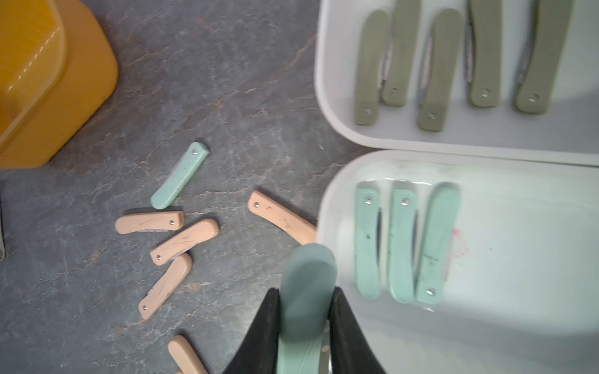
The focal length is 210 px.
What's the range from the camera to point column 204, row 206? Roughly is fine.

25 centimetres.

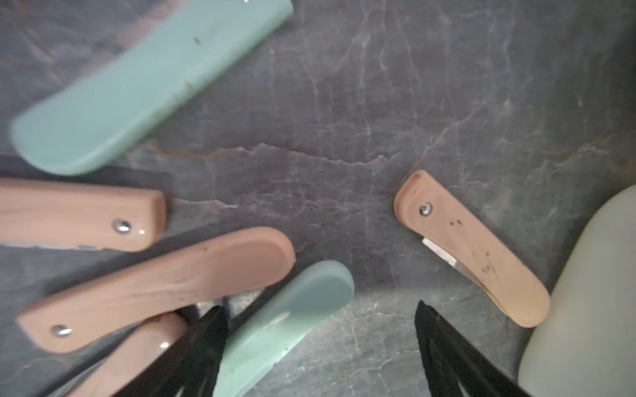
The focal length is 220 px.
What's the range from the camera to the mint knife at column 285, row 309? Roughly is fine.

9 centimetres.

